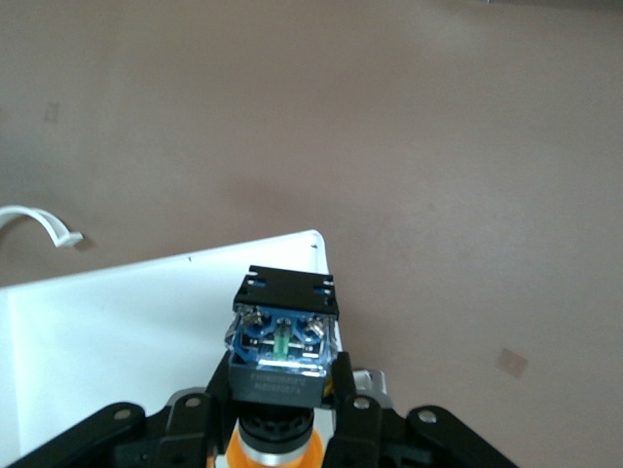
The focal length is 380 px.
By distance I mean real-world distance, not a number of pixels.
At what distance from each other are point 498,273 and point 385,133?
213 millimetres

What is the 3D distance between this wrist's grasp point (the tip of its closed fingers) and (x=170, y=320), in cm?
14.9

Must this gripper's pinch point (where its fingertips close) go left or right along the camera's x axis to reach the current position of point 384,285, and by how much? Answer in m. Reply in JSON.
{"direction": "right", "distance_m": 0.095}

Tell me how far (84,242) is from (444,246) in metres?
0.480

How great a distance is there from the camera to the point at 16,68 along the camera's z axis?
1.830ft

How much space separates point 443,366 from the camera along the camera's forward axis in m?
0.436

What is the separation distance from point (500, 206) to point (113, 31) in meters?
0.577

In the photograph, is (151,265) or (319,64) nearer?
(151,265)

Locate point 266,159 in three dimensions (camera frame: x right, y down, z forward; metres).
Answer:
(-0.062, -0.098, 0.487)

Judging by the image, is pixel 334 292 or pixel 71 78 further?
pixel 71 78

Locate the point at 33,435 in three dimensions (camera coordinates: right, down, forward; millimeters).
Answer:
(-224, 160, 299)

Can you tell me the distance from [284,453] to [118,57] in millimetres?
582

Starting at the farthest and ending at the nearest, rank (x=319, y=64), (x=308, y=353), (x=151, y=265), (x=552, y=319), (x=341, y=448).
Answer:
(x=319, y=64)
(x=552, y=319)
(x=151, y=265)
(x=308, y=353)
(x=341, y=448)

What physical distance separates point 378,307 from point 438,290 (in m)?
0.074

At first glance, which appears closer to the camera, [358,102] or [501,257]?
[501,257]

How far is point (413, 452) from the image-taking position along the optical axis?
103mm

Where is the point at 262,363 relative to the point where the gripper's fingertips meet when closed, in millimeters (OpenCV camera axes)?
(-7, -17, -37)

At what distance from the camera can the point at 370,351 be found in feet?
1.477

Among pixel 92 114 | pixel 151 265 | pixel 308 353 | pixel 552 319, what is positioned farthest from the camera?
pixel 92 114

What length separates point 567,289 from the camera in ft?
1.378

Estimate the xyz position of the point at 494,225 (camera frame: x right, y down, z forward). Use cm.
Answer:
(21.1, -1.1, 43.7)

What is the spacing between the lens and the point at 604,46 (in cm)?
43.0

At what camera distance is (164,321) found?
10.99 inches

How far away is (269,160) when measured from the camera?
19.12 inches

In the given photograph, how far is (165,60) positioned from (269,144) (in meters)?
0.196

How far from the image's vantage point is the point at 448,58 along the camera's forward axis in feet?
1.504

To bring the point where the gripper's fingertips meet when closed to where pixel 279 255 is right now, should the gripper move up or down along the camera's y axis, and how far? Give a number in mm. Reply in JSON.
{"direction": "up", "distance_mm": 46}
